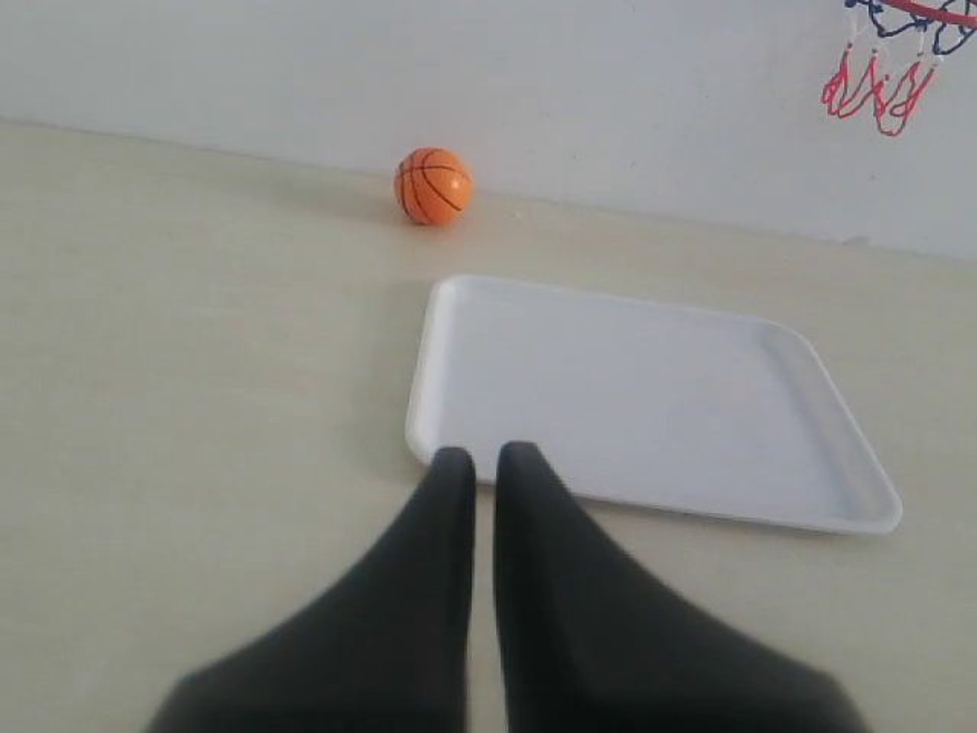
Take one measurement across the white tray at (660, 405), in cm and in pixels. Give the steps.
Physical size ~ 26.4 cm
Edge pixels: (418, 369), (864, 437)
Size in pixels = sqrt((864 - 418)**2 + (437 - 369)**2) = 451 px
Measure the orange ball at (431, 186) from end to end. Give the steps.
Physical size ~ 6.2 cm
Edge pixels: (394, 186), (472, 186)
Size in pixels = 472 - 394 = 78 px
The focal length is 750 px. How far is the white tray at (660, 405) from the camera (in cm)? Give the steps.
Depth = focal length * physical size / size in pixels = 750 * 26.4 / 451 = 43.9 cm
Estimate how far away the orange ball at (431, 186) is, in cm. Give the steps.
Depth = focal length * physical size / size in pixels = 750 * 6.2 / 78 = 59.6 cm
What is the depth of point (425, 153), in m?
0.595
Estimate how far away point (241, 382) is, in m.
0.412
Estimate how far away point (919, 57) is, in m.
0.594
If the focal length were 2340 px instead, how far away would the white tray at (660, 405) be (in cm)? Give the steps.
Depth = focal length * physical size / size in pixels = 2340 * 26.4 / 451 = 137.0 cm
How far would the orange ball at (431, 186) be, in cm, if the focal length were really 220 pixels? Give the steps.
Depth = focal length * physical size / size in pixels = 220 * 6.2 / 78 = 17.5 cm
